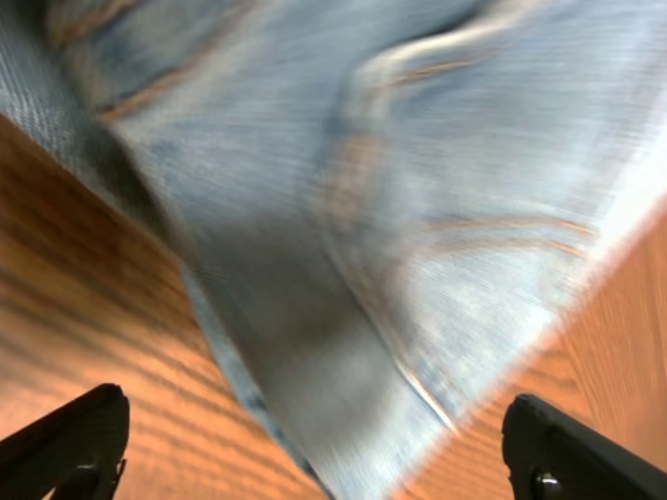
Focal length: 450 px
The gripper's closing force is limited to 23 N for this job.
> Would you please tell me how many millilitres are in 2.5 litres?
There are 2,500 millilitres in 2.5 litres.
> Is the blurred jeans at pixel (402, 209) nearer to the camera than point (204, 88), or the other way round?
point (204, 88)
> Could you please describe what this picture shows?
It is a blurry close-up of a faded blue denim garment with tan stitching lying on a brown wood-grain surface, with two black gripper fingers at the lower edges.
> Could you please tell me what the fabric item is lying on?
The fabric item is lying on a surface with a wood-grain pattern.
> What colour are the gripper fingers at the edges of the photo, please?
Black
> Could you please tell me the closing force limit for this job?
The closing force limit for this job is 23 N.
